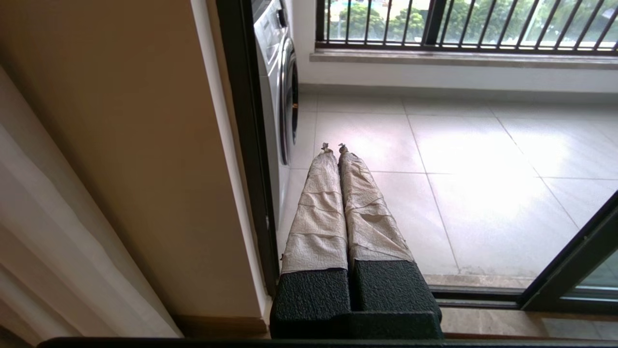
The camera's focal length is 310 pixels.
* **the surface at (141, 214) range from camera:** 0.655m.
* **greater camera distance (the surface at (226, 128), the surface at (453, 114)):** The surface at (453, 114).
* **farther from lens, the balcony floor tiles at pixel (463, 159) or the surface at (203, 83):** The balcony floor tiles at pixel (463, 159).
* **Distance (the balcony floor tiles at pixel (463, 159), the surface at (226, 128)):** 1.558m.
